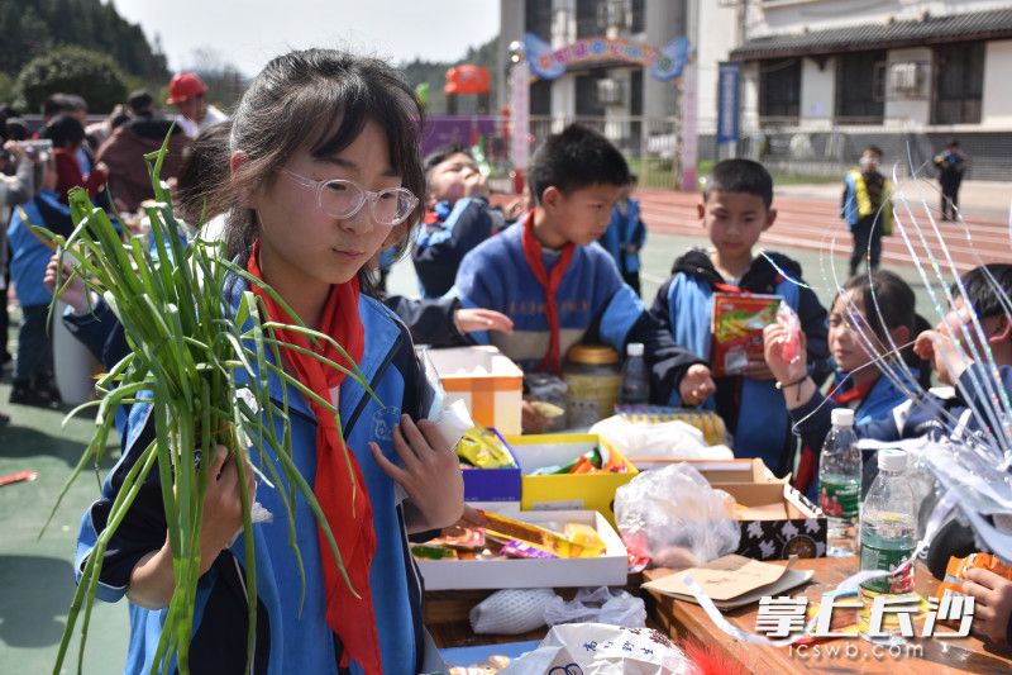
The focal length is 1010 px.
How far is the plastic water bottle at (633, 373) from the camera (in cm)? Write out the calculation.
Edges: (635, 343), (635, 404)
True size ~ 17.9 cm
Size in the image = 404 - 343 = 61 px
Depth = focal length * true size / size in the image = 1010 * 17.9 / 61 = 296.4 cm
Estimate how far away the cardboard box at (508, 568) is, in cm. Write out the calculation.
Edges: (415, 558), (627, 553)
True size ~ 39.8 cm
Size in the image = sqrt((627 - 415)**2 + (558 - 553)**2) = 212 px
Depth = focal length * true size / size in the image = 1010 * 39.8 / 212 = 189.6 cm
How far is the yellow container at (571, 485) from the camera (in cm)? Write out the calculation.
Edges: (510, 449), (638, 471)
True size ~ 28.1 cm
Size in the image = sqrt((638 - 510)**2 + (471 - 449)**2) = 130 px
Depth = focal length * true size / size in the image = 1010 * 28.1 / 130 = 218.3 cm
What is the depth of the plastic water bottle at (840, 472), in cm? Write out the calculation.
Edges: (840, 407), (840, 556)
True size ~ 33.3 cm
Size in the image = 556 - 407 = 149 px
Depth = focal length * true size / size in the image = 1010 * 33.3 / 149 = 225.7 cm
